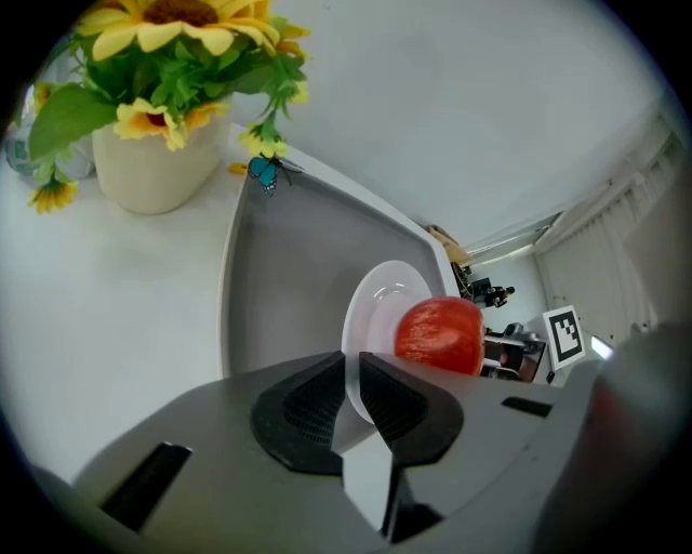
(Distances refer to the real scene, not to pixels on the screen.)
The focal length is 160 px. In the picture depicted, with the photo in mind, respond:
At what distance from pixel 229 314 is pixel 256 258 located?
0.048m

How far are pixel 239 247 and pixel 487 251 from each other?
4260mm

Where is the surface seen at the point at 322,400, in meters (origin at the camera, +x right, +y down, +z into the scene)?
(-0.015, 0.072, 0.080)

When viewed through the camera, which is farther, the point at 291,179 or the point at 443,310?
the point at 291,179

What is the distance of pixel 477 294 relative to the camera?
419.5cm

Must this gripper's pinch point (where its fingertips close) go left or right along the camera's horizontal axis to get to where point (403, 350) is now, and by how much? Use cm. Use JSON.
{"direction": "right", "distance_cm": 3.6}

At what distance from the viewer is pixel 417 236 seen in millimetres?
330

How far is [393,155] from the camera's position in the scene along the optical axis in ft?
1.235

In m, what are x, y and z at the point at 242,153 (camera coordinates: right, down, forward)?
(-0.127, -0.147, 0.147)

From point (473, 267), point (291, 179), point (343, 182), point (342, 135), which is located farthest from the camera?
point (473, 267)

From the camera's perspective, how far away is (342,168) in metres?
0.393

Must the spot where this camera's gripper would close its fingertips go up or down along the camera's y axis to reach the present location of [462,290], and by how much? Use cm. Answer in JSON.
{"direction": "down", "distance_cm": 11.7}

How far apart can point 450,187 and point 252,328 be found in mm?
743

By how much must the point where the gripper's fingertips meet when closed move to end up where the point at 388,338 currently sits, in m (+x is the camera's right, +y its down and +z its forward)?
(0.028, 0.003, 0.030)

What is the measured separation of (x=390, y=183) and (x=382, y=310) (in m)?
0.490

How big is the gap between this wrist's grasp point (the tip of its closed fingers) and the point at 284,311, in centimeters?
6.5

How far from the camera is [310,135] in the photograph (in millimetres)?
286

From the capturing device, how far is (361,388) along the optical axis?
9.8cm

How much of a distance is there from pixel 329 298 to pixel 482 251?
13.747ft

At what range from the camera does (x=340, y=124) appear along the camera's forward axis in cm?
27.6

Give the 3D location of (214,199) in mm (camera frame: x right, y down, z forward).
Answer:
(-125, -71, 118)

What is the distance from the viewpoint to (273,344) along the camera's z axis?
0.108 m

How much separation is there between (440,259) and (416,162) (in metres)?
0.314

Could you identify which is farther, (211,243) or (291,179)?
(291,179)

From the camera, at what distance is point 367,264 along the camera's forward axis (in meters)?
0.207

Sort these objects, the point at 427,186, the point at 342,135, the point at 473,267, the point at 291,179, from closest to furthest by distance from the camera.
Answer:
the point at 291,179 → the point at 342,135 → the point at 427,186 → the point at 473,267

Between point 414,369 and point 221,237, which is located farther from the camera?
point 221,237
